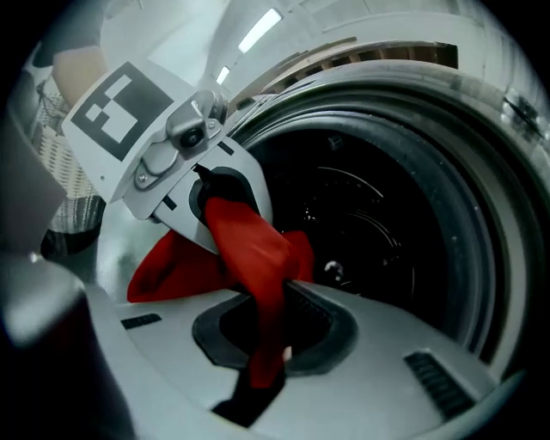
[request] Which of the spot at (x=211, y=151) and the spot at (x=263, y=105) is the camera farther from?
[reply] The spot at (x=263, y=105)
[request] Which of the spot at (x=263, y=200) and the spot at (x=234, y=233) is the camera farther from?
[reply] The spot at (x=263, y=200)
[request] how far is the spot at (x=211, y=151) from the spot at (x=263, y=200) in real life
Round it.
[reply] Roughly 0.07 meters
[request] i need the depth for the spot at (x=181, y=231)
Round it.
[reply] Roughly 0.10 meters
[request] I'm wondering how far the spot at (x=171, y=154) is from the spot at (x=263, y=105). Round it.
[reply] Roughly 0.73 meters
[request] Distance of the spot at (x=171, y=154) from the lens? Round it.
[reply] Roughly 0.09 meters
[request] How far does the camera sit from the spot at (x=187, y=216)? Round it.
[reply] Roughly 0.10 meters
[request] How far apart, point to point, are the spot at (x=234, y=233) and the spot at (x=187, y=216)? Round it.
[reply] Roughly 0.05 meters
